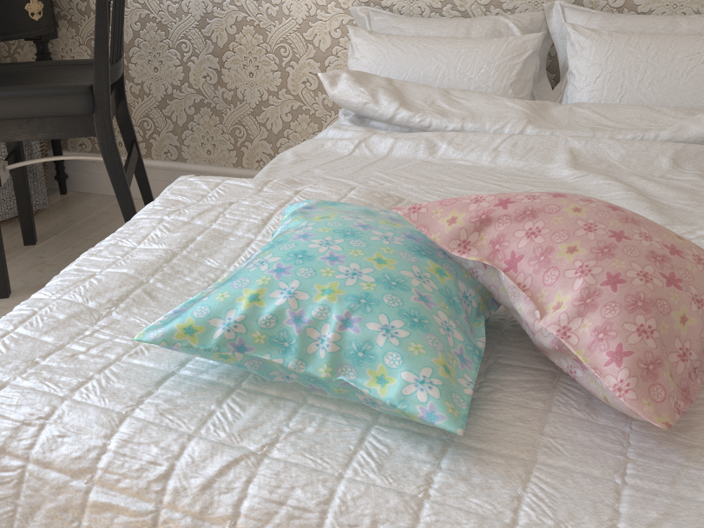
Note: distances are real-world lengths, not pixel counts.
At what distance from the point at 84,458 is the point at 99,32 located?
1.39m

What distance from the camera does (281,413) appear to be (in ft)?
2.71

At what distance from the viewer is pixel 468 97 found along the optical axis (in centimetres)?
184

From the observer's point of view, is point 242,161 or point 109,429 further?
point 242,161

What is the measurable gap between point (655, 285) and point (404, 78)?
1.31 meters

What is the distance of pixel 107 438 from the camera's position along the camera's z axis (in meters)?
0.81

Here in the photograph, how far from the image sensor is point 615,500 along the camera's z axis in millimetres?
706

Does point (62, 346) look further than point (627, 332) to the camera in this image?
Yes

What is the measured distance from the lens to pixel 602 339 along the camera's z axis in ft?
2.49

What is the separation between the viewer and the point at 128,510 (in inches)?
30.4

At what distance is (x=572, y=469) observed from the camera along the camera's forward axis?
2.45 feet

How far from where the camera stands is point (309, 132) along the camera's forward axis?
2.54m

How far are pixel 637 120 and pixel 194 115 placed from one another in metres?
1.55

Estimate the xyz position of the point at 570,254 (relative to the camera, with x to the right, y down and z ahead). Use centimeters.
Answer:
(23, -1, 82)

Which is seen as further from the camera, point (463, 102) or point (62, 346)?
point (463, 102)

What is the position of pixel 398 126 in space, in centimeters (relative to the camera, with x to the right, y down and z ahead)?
(12, -34, 189)

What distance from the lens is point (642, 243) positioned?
0.85 m

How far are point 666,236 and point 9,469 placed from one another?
756 mm

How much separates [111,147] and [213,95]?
65cm

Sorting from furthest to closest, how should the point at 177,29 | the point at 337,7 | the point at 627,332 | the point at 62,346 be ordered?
the point at 177,29, the point at 337,7, the point at 62,346, the point at 627,332

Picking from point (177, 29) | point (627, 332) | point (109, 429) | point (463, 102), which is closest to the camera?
point (627, 332)

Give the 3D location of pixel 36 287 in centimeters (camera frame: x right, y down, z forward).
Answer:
(-91, 6, 223)

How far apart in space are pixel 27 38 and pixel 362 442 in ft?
7.93
